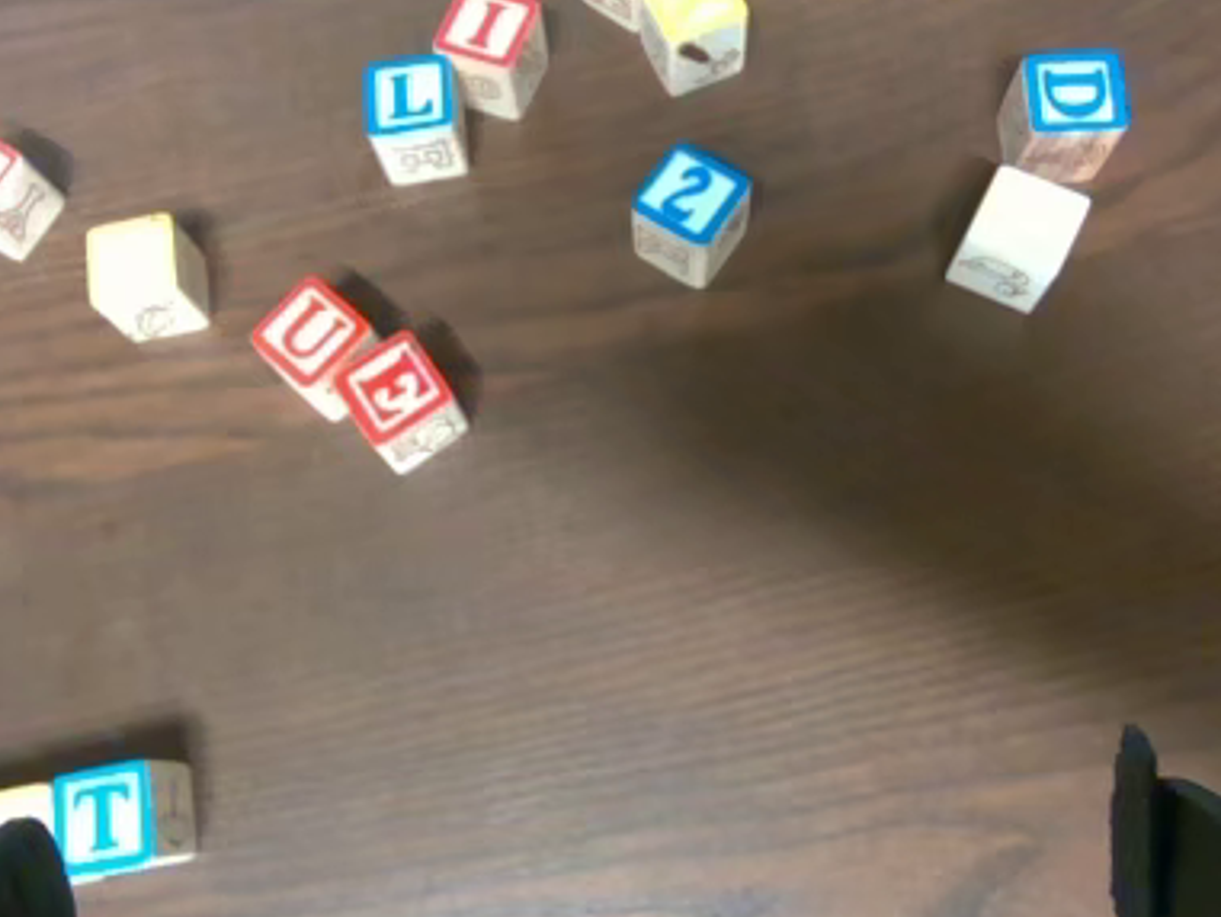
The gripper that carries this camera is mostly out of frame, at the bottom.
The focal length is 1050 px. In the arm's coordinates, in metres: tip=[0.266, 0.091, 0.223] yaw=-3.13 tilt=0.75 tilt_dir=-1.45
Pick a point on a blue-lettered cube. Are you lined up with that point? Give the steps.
Blue-lettered cube: pixel (690, 222)
Where the gripper would land if it went straight down: (656, 875)
Offset right in the picture ≈ 0.015 m
Offset up in the picture ≈ 0.201 m
Picture right, in the arm's axes = (cos(yaw), sin(yaw)) = (cos(-3.13), sin(-3.13)) = (-1.000, -0.012)
Picture up, in the arm's axes = (-sin(yaw), cos(yaw)) = (0.012, -1.000)
Move = offset right · picture right + offset up · picture up = 0.015 · (-1.000, -0.012) + 0.201 · (0.012, -1.000) = (-0.013, -0.201) m
Goal = tip + move = (0.266, 0.091) + (-0.013, -0.201) = (0.253, -0.110) m
Distance to move = √((-0.013)² + (-0.201)²) = 0.201 m
Lined up (within 0.02 m)? 0.201 ≥ 0.02, so no
